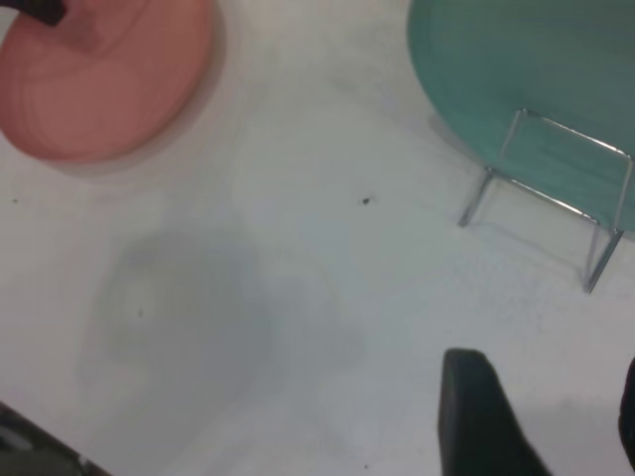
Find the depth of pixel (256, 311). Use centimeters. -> Close to 41.9 cm.
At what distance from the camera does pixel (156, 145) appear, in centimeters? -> Looks like 48.1 cm.
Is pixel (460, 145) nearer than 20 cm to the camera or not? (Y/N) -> N
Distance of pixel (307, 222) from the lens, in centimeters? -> I'd estimate 42.8 cm.
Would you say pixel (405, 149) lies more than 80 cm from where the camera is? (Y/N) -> N
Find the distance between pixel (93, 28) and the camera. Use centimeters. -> 52.1 cm from the camera.
